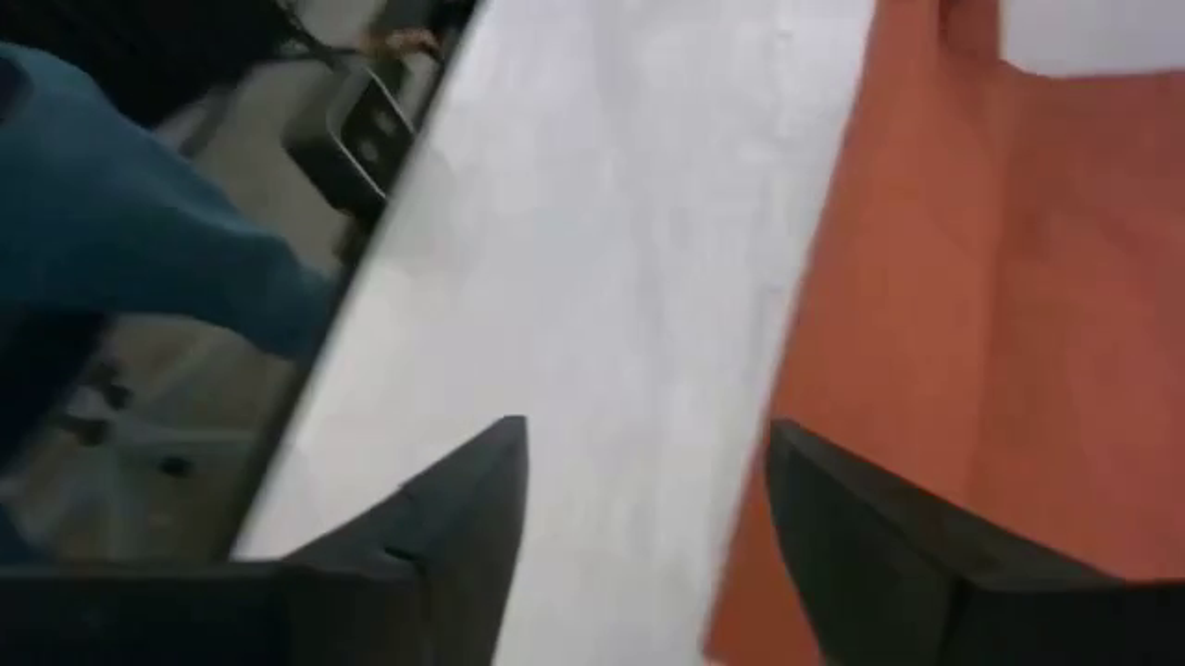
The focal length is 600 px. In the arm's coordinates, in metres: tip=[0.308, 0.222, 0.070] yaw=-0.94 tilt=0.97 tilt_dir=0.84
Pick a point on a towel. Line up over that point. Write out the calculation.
Towel: at (1002, 278)
Spot straight below the gripper: (705, 539)
Error right in the picture ≈ 0.100 m
Error up in the picture ≈ 0.076 m
Picture right, in the arm's axes = (cos(yaw), sin(yaw)) = (cos(-0.94), sin(-0.94)) = (0.590, -0.808)
Picture up, in the arm's axes = (-sin(yaw), cos(yaw)) = (0.808, 0.590)
Move = error right * picture right + error up * picture up = 0.100 * (0.590, -0.808) + 0.076 * (0.808, 0.590) = (0.120, -0.036) m
New position = tip + move = (0.308, 0.222) + (0.120, -0.036) = (0.428, 0.186) m
Distance to move = sqrt(0.120^2 + (-0.036)^2) = 0.125 m
Lined up already (within 0.02 m)? 0.125 >= 0.02, so no
